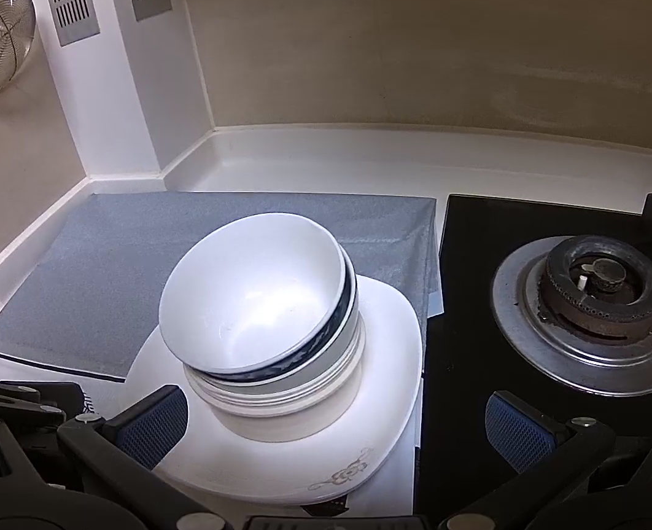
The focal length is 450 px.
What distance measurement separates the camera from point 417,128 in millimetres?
588

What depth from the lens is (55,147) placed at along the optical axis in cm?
55.1

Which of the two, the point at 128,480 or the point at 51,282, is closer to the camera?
the point at 128,480

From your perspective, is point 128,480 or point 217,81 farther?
point 217,81

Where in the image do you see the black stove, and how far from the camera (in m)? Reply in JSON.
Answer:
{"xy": [588, 303], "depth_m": 0.322}

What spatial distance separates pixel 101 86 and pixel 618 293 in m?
0.624

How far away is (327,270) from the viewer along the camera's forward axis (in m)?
0.275

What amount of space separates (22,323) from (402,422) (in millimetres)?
437

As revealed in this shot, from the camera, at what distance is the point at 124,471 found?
69 mm

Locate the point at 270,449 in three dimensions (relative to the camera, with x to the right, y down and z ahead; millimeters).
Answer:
(-38, 124, 291)

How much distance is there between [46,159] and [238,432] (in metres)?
0.485

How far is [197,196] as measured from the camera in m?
0.579

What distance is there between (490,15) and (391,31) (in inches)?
4.92

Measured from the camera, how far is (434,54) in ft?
1.716

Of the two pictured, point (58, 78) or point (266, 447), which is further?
point (58, 78)

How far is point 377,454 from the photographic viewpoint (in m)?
0.259

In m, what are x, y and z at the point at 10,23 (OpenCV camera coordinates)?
(-0.359, -0.278, 0.380)

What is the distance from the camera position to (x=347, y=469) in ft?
0.843
